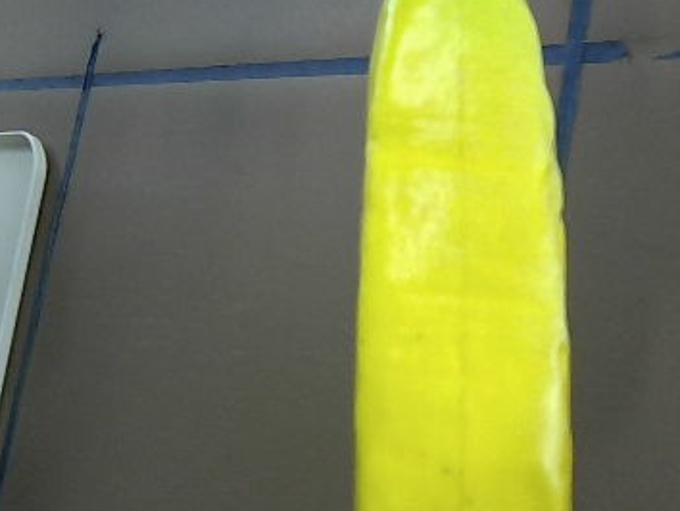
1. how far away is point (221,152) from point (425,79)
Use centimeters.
42.9
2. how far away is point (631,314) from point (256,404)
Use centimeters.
21.9
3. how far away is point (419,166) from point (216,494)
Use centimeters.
40.9
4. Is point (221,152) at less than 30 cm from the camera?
no
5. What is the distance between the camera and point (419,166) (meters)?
0.130
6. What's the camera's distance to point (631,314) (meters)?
0.364
